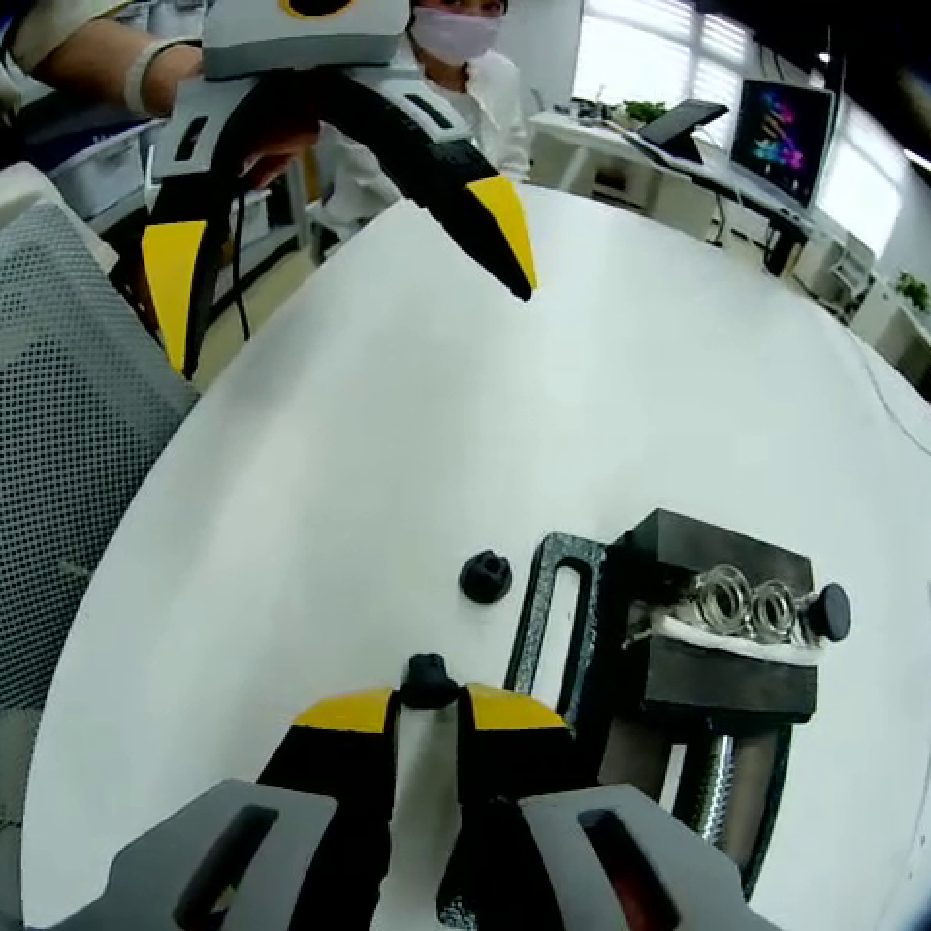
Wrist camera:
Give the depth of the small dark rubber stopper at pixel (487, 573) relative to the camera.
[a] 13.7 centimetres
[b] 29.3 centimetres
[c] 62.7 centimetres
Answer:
[a]
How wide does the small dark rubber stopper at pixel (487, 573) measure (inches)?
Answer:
0.7 inches
